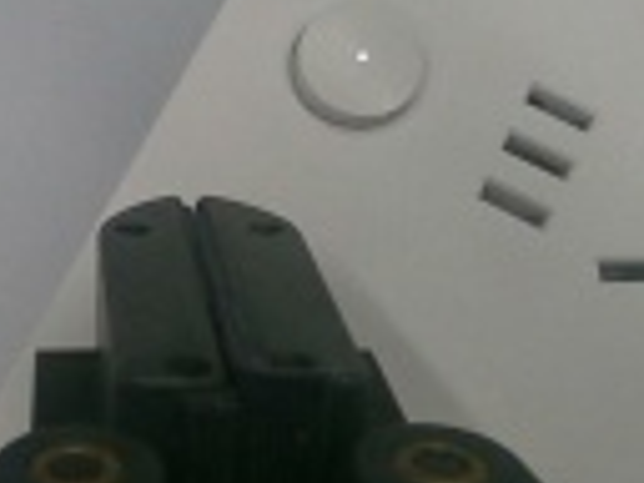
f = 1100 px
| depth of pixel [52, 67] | 0.155 meters |
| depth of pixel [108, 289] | 0.084 meters |
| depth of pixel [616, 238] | 0.130 meters |
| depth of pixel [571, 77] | 0.134 meters |
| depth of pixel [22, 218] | 0.148 meters |
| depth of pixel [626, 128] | 0.134 meters |
